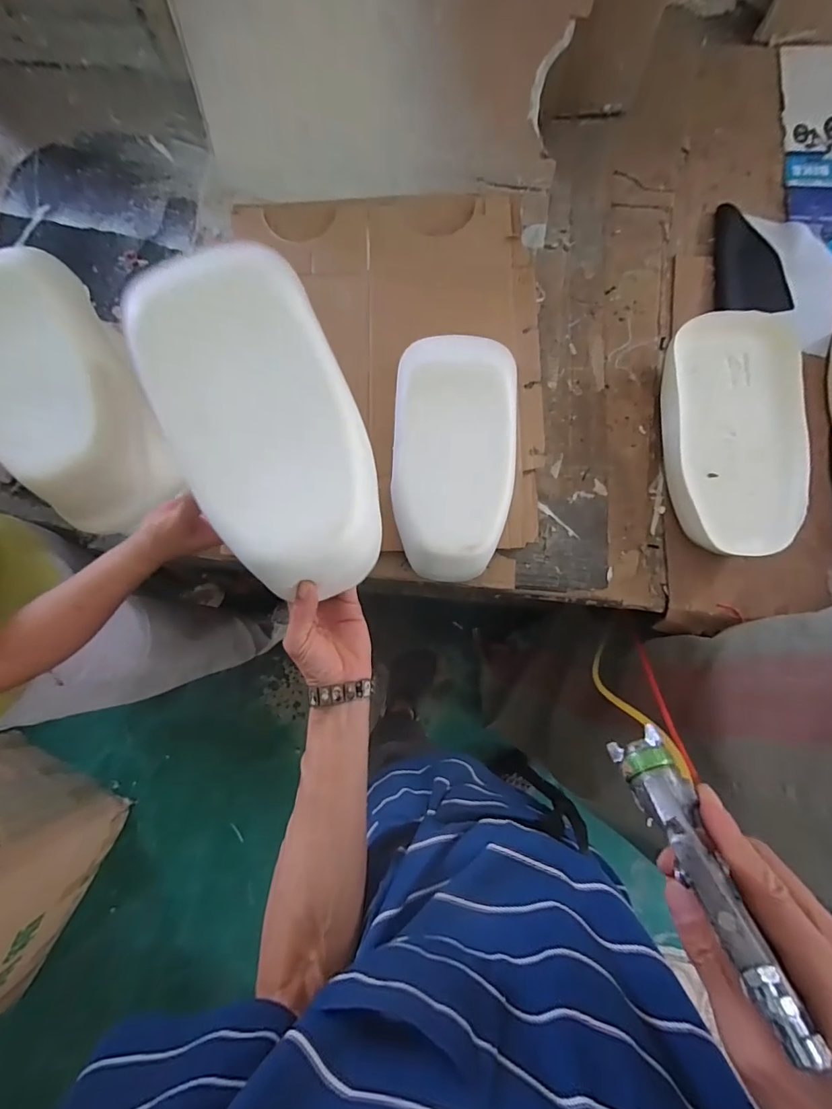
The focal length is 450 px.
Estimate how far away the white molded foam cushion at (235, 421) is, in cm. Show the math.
Endpoints: (185, 256), (337, 595)
Real size: about 35.5 cm
Size in pixels = sqrt((337 - 185)^2 + (595 - 256)^2) = 372 px
Distance = focal length * real size / size in pixels = 450 * 35.5 / 372 = 42.9 cm
